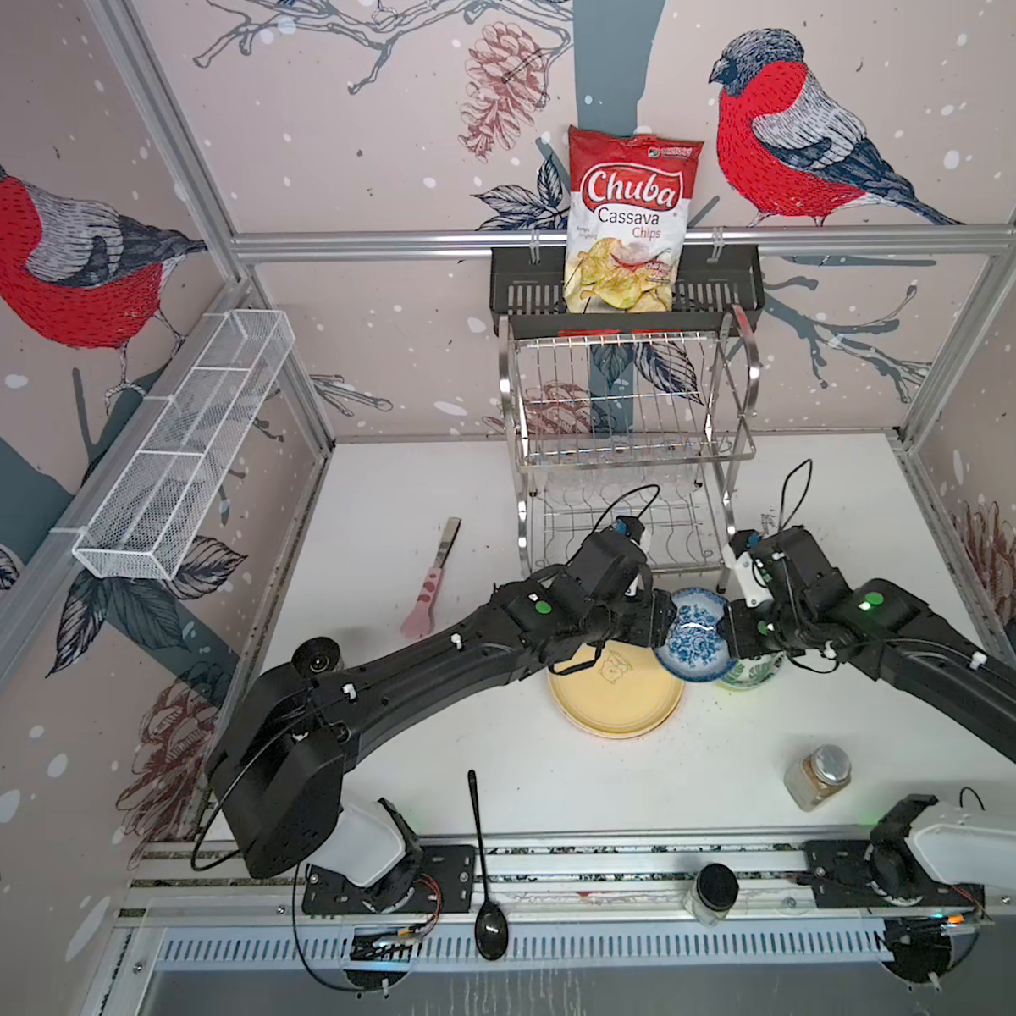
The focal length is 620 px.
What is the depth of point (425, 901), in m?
0.726
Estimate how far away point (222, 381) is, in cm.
88.5
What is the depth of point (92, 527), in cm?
65.6
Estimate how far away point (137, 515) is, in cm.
72.1
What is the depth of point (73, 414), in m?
0.694
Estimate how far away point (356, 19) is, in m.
0.761
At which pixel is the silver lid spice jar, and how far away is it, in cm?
(818, 776), 72.7 cm
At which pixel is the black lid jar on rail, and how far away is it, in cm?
(713, 893), 64.7 cm
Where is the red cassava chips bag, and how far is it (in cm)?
(628, 194), 84.3 cm
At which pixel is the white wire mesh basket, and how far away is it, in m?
(144, 524), 0.713 m
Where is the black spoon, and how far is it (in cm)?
(492, 929), 70.8 cm
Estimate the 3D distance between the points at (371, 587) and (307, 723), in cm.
58.2
